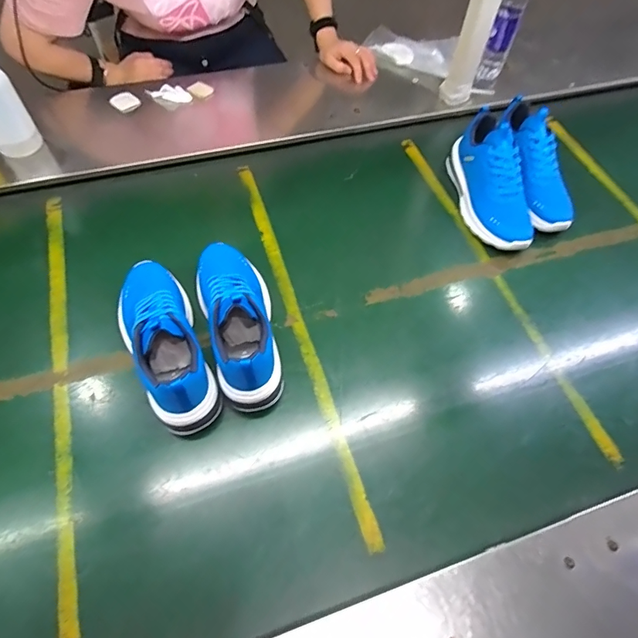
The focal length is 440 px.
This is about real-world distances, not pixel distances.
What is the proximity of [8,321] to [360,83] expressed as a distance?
0.852m

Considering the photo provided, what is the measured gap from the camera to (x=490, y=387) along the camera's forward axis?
0.648 metres

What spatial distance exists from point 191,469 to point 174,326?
0.200 meters

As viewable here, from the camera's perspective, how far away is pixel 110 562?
0.512m

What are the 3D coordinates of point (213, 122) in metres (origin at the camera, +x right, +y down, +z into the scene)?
(-0.245, -0.458, 1.019)

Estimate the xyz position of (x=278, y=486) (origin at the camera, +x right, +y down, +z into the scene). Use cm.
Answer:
(-5.2, 21.6, 56.3)

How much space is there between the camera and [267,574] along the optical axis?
1.673ft

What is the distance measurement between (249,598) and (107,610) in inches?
6.15

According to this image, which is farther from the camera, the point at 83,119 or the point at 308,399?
the point at 83,119

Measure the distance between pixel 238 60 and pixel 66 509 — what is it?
3.284 ft

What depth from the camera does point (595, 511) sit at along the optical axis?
21.11 inches

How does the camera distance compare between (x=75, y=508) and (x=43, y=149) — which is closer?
(x=75, y=508)

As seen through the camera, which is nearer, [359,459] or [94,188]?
[359,459]

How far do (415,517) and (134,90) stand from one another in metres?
0.984

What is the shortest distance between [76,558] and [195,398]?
8.73 inches

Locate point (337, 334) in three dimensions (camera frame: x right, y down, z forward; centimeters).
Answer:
(2.8, 2.4, 67.3)

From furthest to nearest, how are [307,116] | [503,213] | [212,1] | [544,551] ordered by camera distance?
[307,116] > [212,1] > [503,213] > [544,551]

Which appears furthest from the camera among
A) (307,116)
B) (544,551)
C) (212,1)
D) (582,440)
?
(307,116)

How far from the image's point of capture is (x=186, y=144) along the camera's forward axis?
102.1cm

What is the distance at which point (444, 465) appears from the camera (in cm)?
57.8

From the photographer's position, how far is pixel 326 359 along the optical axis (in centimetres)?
65.2

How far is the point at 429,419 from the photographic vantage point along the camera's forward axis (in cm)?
61.8

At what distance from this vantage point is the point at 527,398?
0.633 metres
